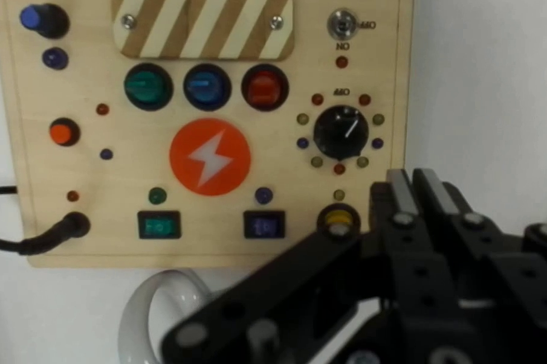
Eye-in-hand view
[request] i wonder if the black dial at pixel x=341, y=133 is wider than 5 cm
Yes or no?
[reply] No.
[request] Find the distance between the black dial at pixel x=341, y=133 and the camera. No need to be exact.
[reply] Approx. 21 cm.
